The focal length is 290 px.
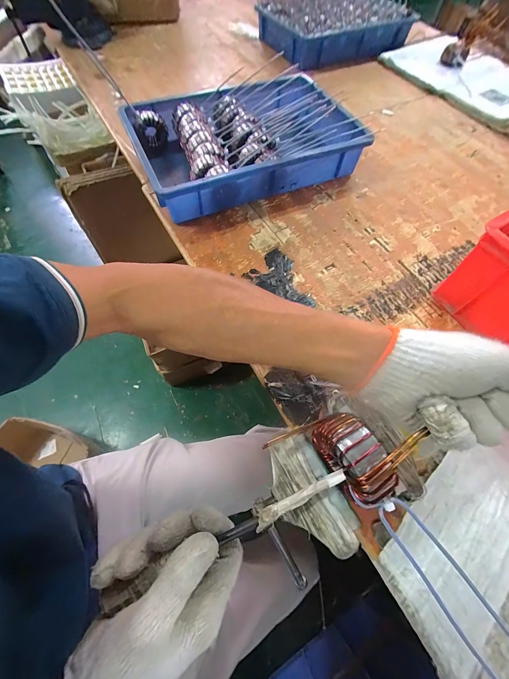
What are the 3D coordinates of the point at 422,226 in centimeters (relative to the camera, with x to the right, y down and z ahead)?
(33.6, -22.6, 57.4)

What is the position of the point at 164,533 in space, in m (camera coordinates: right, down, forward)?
(-0.071, 0.153, 0.226)

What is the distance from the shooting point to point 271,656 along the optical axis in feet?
2.85

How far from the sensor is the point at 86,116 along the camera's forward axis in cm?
104.7

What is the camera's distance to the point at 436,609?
30.2 cm

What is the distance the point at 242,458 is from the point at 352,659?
66.3 centimetres

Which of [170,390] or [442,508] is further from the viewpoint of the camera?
[170,390]

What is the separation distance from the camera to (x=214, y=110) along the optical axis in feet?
2.01

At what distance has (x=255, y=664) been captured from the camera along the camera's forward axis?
87.1 centimetres

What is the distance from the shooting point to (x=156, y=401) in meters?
1.19

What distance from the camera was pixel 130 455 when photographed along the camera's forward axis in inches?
20.13

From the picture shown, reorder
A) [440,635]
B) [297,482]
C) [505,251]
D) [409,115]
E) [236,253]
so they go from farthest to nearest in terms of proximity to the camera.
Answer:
[409,115], [236,253], [505,251], [440,635], [297,482]

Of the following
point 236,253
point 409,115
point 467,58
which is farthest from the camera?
point 467,58

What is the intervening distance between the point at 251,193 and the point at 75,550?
23.37 inches

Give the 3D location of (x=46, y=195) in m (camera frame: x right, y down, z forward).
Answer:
(-1.165, -0.802, 1.602)

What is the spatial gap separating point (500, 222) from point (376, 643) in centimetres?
93.9

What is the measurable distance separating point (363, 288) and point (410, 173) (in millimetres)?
367

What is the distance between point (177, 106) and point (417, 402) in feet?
2.33

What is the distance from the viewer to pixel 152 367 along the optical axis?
4.094 feet

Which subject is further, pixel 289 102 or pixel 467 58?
pixel 467 58

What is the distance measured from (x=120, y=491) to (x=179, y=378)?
2.325 ft

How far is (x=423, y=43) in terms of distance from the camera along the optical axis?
99.7 cm

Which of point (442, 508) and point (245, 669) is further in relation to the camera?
point (245, 669)
